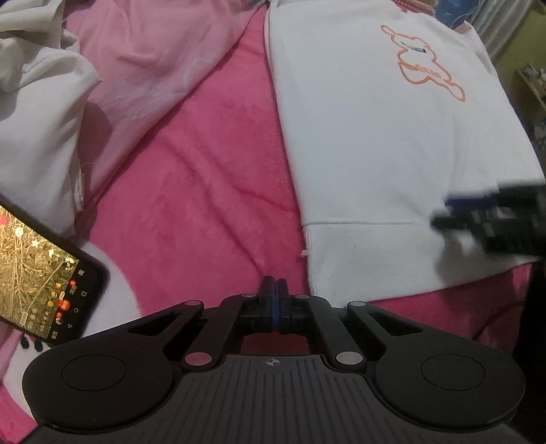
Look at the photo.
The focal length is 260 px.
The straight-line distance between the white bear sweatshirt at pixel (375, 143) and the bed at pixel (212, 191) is 14.4 centimetres.
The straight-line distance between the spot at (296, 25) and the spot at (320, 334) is 33.9 centimetres.
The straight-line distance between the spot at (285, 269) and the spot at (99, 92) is 16.5 centimetres.
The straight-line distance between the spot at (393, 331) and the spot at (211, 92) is 20.6 centimetres.
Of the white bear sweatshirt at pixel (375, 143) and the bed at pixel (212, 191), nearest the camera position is the bed.
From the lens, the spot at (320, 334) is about 7.2 centimetres away.
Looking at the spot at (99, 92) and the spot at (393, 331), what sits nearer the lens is the spot at (393, 331).
